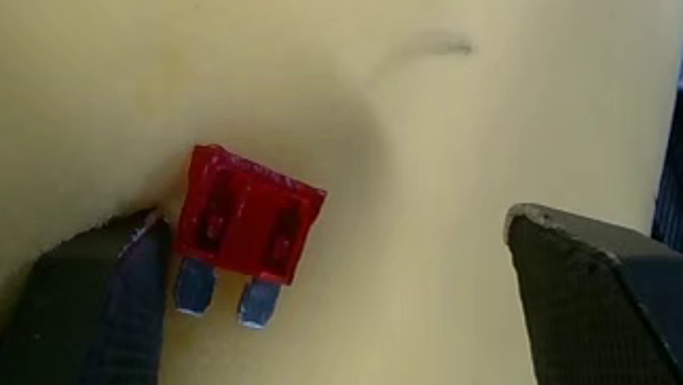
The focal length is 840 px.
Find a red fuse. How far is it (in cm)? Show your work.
Pixel: (246, 221)
Endpoints: (204, 312), (262, 166)
Size in pixels = √((262 - 204)² + (312 - 166)²) = 157 px
Real size ≈ 1.8 cm
Depth = focal length × real size / size in pixels = 840 × 1.8 / 157 = 9.6 cm
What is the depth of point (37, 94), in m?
0.08
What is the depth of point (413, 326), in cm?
12.7
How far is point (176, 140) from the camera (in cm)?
9.6
